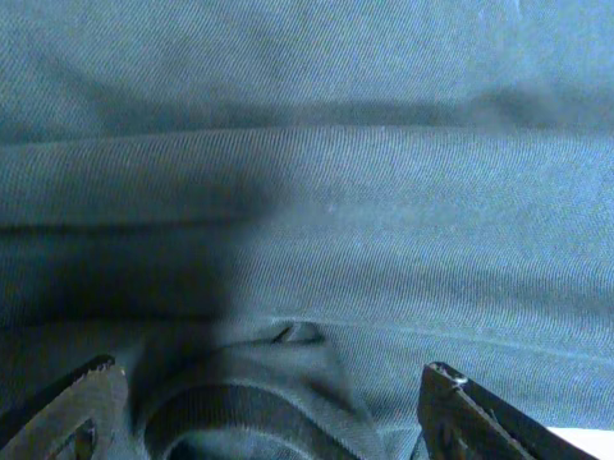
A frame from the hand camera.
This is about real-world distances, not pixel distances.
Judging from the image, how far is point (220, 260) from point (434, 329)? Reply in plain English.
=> approx 72 mm
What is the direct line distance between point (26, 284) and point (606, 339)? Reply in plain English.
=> That's roughly 186 mm.
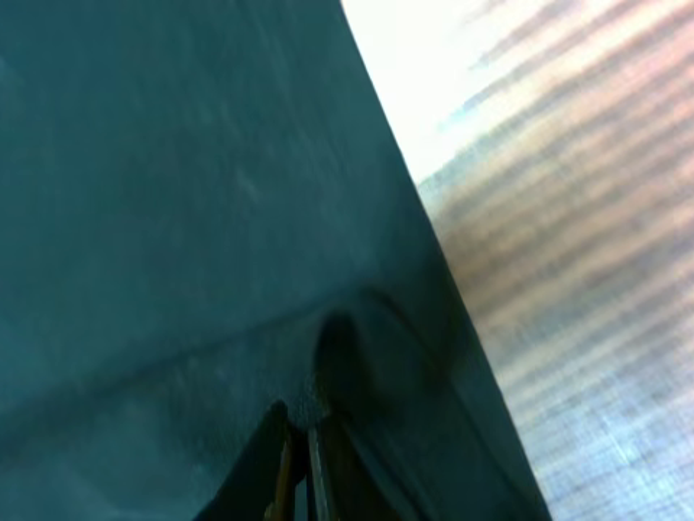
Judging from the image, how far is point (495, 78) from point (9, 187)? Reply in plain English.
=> approx 142 mm
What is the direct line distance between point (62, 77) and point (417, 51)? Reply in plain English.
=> That's roughly 100 mm.
